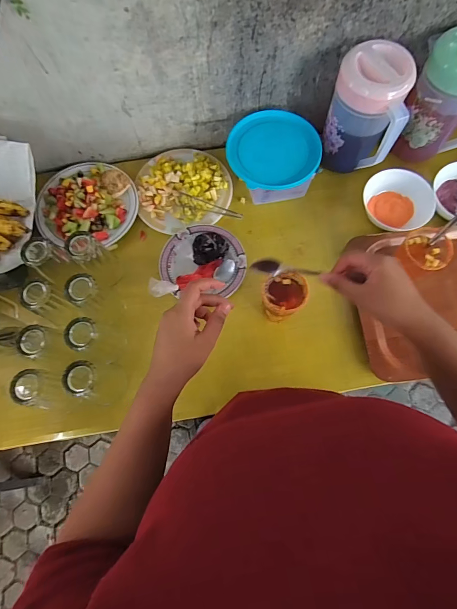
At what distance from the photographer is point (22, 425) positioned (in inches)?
25.93

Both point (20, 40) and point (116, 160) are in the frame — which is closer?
point (20, 40)

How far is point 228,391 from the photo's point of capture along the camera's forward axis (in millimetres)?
660

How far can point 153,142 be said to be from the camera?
0.774 meters

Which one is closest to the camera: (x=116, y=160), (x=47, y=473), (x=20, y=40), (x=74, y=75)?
(x=20, y=40)

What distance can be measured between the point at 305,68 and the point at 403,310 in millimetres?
545

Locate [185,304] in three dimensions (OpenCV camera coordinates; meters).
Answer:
(-0.050, 0.000, 0.390)

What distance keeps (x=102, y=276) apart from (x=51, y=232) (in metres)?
0.169

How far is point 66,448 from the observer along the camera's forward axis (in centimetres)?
136.4

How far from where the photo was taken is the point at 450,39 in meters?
0.589

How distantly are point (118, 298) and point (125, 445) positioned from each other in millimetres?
386

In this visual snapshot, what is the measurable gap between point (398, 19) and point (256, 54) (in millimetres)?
257

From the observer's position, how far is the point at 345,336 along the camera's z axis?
0.653m

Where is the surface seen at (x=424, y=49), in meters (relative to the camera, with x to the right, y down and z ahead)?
(0.378, -0.493, 0.642)

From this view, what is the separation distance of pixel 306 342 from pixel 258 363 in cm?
10.5

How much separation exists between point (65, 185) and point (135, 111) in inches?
8.50

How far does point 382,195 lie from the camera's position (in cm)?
74.8

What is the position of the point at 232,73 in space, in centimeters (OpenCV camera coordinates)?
(0.7, -44.3, 63.7)

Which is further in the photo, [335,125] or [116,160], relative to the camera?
[116,160]

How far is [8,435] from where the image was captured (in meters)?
0.651

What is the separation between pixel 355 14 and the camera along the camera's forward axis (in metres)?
0.570

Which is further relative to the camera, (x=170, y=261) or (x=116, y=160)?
(x=116, y=160)

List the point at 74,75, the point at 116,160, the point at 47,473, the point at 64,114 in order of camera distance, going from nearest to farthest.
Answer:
the point at 74,75 → the point at 64,114 → the point at 116,160 → the point at 47,473
